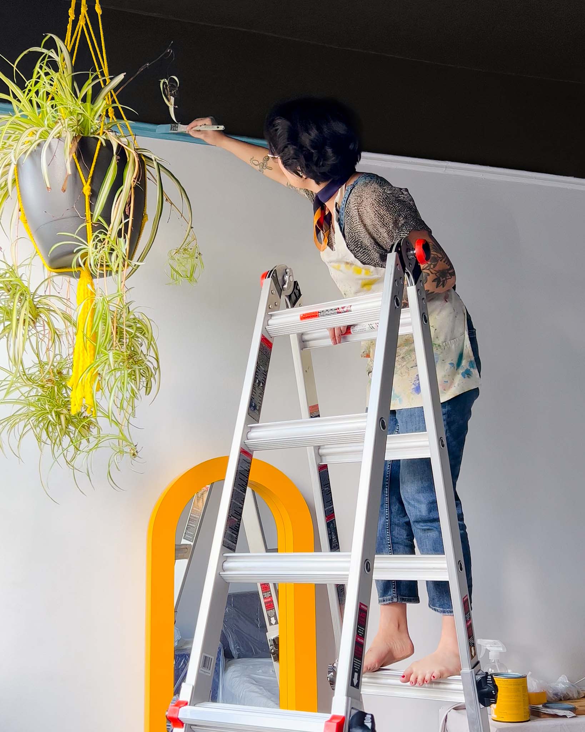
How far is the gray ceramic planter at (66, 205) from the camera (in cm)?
157.0
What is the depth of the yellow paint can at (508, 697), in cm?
191.4
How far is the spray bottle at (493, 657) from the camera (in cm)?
212.9
